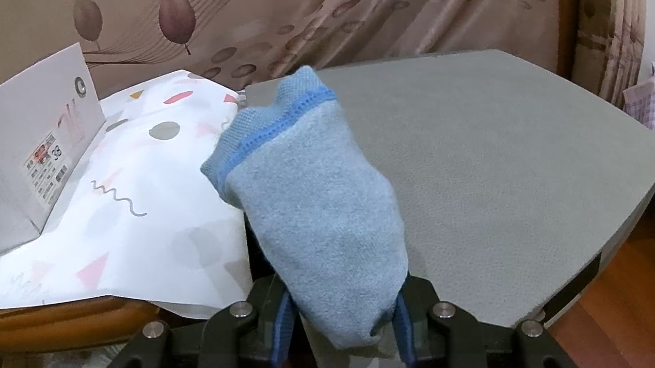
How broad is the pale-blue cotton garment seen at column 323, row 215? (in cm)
I'd put it at 4.4 centimeters.
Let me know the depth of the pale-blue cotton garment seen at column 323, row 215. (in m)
About 0.085 meters.
